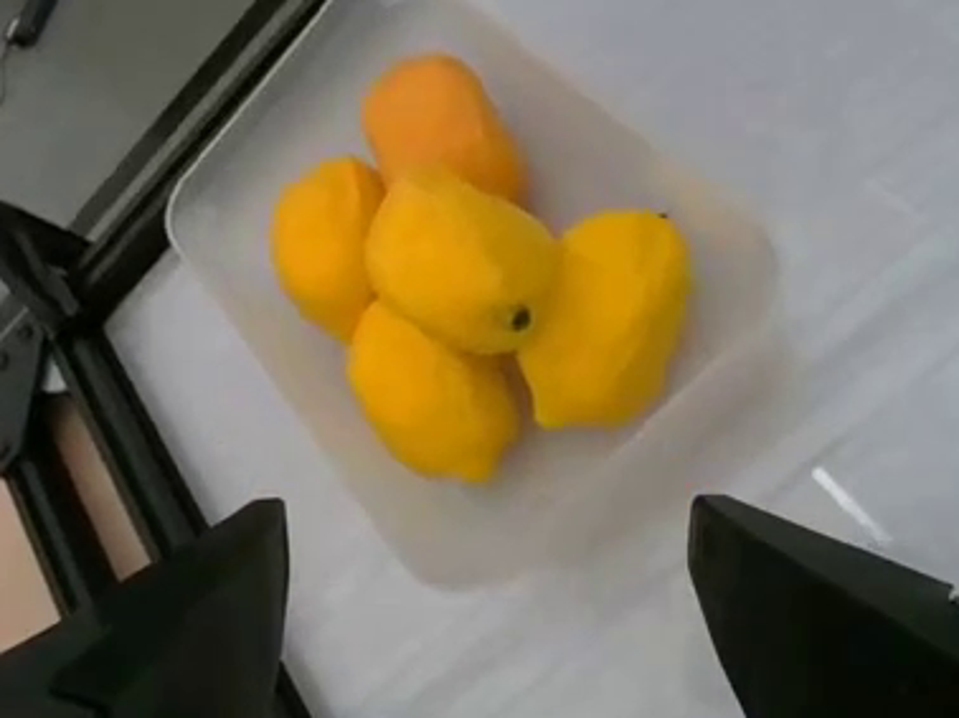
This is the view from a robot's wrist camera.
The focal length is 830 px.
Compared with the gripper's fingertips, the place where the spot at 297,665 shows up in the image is lower.
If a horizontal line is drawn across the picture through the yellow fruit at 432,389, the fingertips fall below it.
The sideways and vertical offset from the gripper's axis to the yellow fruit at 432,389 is 0.3 cm to the left and 2.8 cm down.
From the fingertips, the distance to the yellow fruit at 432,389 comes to 14.5 cm.
